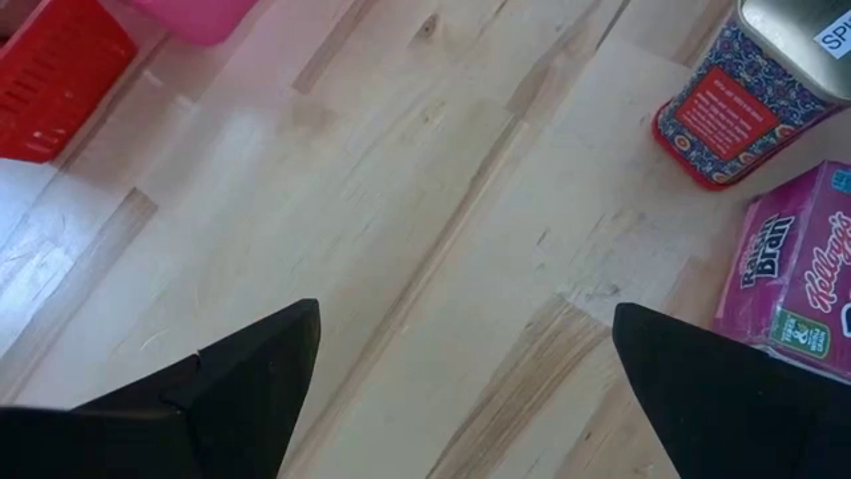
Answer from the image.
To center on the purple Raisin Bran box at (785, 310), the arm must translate right.
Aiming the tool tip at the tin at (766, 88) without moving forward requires 9.8 cm to the right and 5.5 cm up.
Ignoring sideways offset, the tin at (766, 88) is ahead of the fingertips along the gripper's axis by 4.9 cm.
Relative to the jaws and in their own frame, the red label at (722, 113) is 9.8 cm to the right, 4.7 cm up and 6.8 cm forward.
